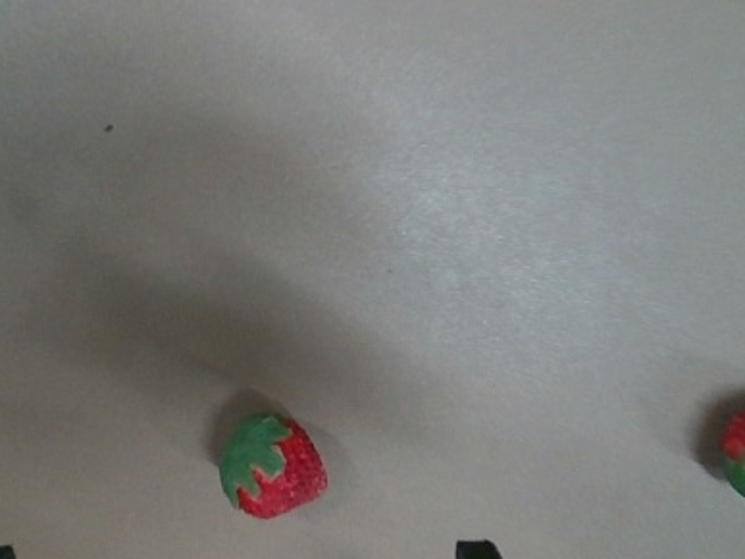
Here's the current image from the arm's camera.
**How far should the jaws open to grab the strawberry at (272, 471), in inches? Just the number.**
1.2

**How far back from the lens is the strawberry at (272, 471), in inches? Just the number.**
8.7

